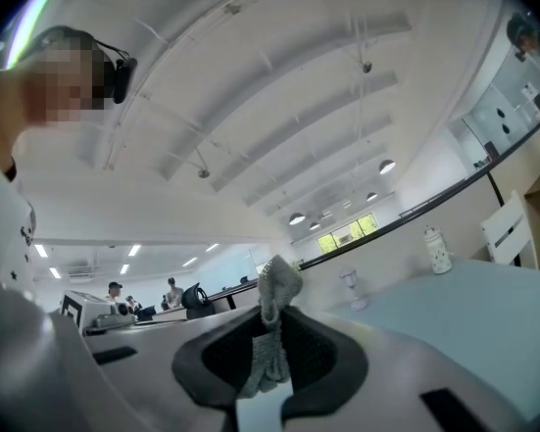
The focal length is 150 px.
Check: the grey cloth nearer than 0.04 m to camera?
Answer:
no
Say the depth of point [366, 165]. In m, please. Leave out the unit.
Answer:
4.67
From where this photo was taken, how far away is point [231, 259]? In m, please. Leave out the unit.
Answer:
5.15
